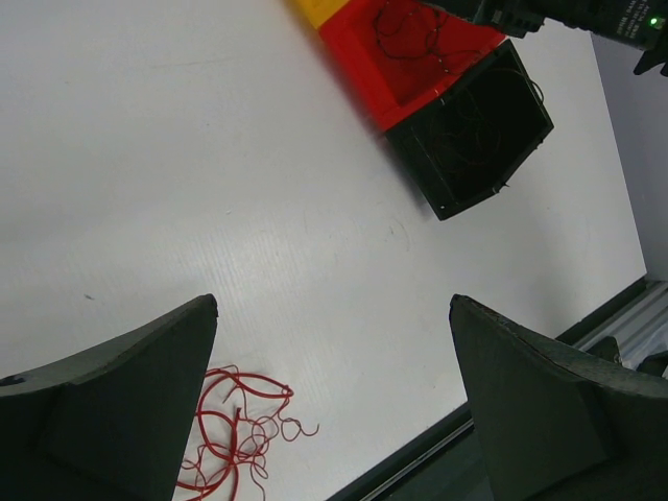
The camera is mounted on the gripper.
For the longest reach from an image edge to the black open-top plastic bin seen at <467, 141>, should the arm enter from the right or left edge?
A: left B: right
A
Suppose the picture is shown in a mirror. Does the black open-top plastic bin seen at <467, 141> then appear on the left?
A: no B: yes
B
